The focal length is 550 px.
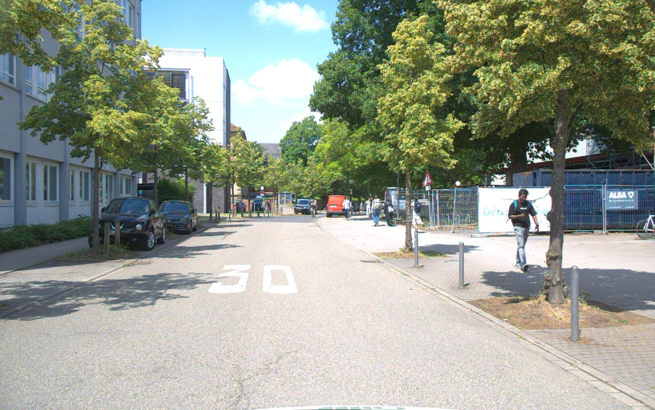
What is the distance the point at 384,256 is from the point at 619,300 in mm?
7588

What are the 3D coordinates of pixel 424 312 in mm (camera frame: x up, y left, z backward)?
(-1497, -1293, -7809)

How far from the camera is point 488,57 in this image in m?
6.96

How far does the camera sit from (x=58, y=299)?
885 cm

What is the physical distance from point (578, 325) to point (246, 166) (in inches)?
1600

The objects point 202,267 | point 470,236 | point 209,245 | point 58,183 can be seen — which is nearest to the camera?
point 202,267

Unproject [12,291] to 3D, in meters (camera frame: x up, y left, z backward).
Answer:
(-1.47, 5.51, -9.47)

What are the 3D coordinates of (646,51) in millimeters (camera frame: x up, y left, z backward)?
(1603, -3514, -6168)

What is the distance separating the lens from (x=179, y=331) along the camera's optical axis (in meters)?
6.41

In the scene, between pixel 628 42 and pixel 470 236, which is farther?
pixel 470 236

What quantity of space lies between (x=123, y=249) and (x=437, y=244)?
10181 mm

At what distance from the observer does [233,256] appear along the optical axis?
599 inches

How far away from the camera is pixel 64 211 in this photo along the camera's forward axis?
998 inches

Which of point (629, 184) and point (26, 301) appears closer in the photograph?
point (26, 301)

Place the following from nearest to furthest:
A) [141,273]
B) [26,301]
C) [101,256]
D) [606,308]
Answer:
[606,308]
[26,301]
[141,273]
[101,256]

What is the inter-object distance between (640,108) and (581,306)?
8.64 feet

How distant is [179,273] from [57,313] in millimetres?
4070

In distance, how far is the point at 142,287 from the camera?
9845 mm

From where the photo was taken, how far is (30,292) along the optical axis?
30.4 ft

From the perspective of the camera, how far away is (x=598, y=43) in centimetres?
602

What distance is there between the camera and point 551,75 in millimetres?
6550

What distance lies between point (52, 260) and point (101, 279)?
3.69m

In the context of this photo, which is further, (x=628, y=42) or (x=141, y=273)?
(x=141, y=273)
